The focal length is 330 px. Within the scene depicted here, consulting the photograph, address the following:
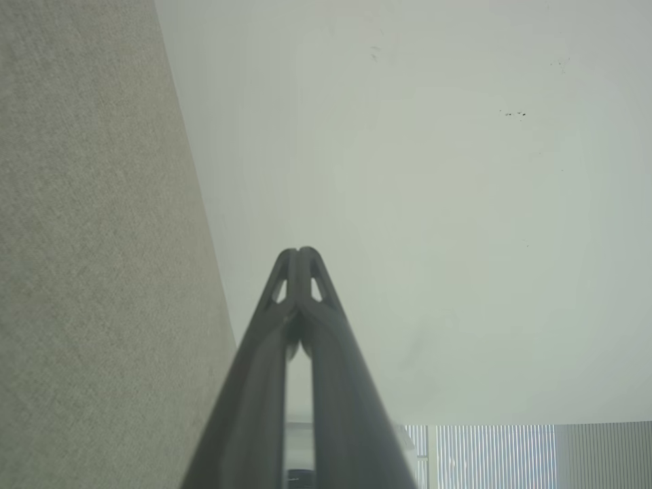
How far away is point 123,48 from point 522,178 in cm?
65.6

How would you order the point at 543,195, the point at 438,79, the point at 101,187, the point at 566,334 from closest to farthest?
the point at 101,187
the point at 438,79
the point at 543,195
the point at 566,334

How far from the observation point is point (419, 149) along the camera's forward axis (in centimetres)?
60.5

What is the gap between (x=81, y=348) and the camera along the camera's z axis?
0.607 feet

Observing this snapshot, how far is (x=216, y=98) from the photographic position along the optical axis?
1.788 feet

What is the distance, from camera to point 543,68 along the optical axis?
51.4 centimetres

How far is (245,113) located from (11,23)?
0.445 m

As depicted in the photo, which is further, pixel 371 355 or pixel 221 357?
pixel 371 355

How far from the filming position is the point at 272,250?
0.737 metres

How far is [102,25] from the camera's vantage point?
7.76 inches

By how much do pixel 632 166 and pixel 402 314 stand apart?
0.554 metres

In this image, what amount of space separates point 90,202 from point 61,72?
7.2 cm

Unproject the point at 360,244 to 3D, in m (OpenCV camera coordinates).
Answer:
(0.076, 0.000, 0.735)

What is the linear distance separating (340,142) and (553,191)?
16.61 inches

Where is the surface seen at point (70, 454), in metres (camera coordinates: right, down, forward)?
(-0.146, 0.121, 0.180)

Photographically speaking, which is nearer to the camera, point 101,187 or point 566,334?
point 101,187

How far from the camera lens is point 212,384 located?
0.406 metres

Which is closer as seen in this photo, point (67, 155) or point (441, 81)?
point (67, 155)

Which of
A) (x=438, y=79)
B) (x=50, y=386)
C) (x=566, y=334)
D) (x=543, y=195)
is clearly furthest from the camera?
(x=566, y=334)

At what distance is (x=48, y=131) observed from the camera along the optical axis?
15.8 centimetres

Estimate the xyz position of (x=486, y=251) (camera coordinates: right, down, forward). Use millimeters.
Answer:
(350, 15, 736)

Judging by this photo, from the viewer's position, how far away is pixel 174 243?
0.303 metres

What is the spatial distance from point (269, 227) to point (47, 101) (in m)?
0.549
